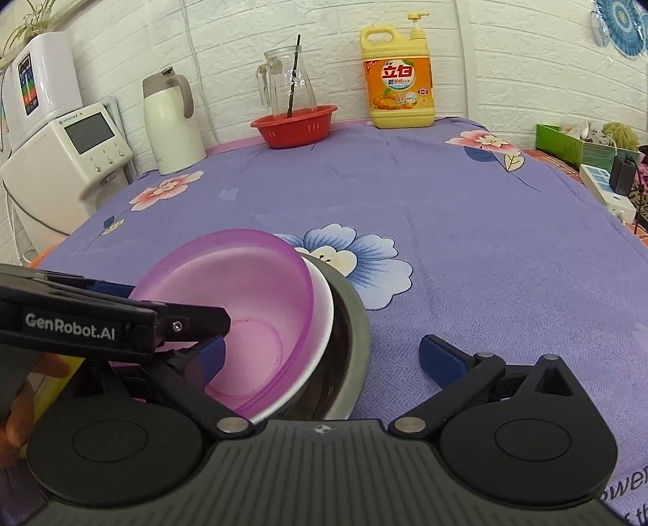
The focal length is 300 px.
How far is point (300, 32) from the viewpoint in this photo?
558 mm

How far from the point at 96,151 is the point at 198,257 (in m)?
0.753

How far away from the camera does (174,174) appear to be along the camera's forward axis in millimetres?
609

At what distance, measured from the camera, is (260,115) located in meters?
0.688

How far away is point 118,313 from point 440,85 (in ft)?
2.572

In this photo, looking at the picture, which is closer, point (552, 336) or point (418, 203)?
point (552, 336)

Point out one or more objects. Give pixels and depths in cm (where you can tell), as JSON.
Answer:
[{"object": "steel bowl", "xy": [352, 336]}, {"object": "purple bowl", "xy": [243, 308], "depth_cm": 15.3}, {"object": "white bowl", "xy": [320, 324]}, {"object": "table", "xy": [446, 211], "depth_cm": 26.3}]

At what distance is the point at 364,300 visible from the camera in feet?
0.618

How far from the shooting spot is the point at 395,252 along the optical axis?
22.4 cm

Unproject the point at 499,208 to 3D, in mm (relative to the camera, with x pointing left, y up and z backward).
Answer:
(-168, 52, -250)

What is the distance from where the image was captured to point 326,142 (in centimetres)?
55.5

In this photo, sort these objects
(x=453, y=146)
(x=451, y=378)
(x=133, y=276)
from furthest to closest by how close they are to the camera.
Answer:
(x=453, y=146), (x=133, y=276), (x=451, y=378)

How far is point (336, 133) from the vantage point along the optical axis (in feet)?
2.008

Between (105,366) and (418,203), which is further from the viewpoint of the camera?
(418,203)

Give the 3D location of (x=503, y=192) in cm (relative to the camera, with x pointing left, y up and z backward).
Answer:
(-19.1, 7.5, -27.5)

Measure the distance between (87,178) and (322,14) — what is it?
0.686 metres

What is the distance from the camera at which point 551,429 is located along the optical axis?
44 millimetres
